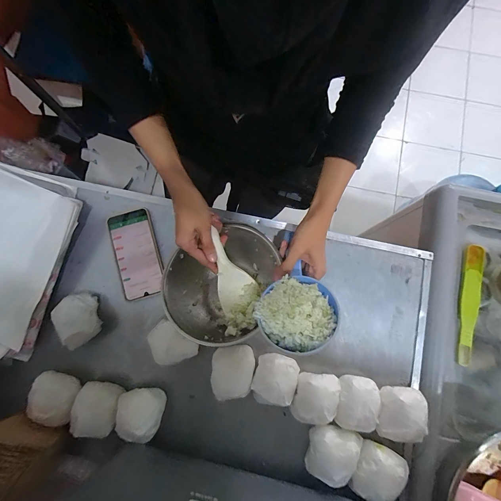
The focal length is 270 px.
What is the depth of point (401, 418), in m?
0.411
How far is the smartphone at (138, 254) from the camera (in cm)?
50.8
